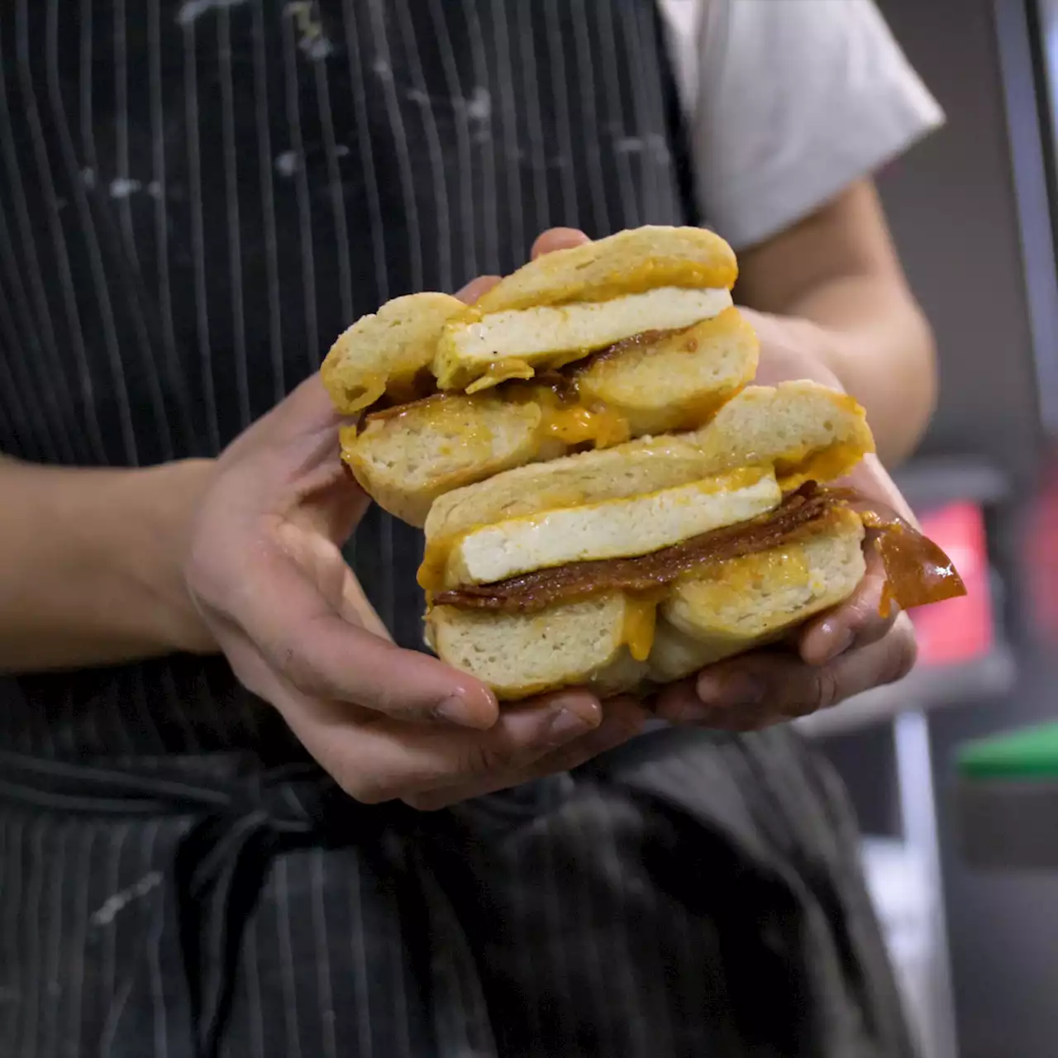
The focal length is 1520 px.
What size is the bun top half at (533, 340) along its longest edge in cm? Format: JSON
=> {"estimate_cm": 10.2}
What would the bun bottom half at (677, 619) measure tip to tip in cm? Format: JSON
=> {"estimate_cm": 10.2}
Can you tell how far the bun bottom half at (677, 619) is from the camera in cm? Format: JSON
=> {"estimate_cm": 36.2}
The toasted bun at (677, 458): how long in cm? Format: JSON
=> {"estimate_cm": 10.8}
